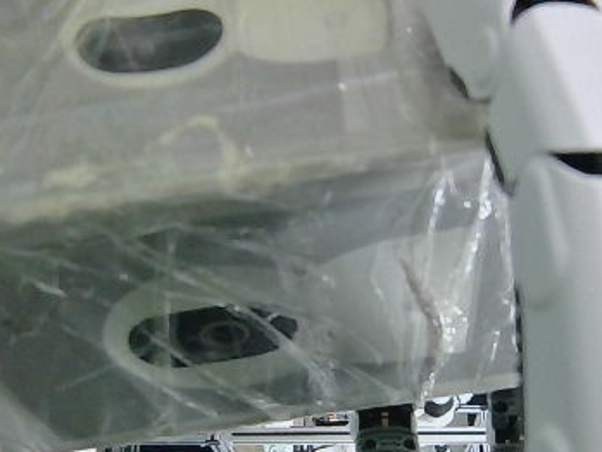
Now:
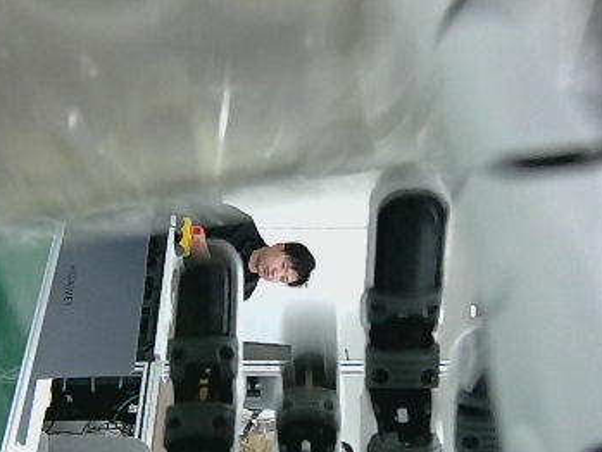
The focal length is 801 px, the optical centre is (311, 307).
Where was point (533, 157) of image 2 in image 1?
moved
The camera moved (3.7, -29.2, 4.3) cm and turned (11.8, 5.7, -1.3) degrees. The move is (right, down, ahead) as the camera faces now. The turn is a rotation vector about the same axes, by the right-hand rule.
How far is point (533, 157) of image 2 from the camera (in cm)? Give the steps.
Same point in image 1: it moved, so can't triangulate
Depth by eye ≈ 9.2 cm
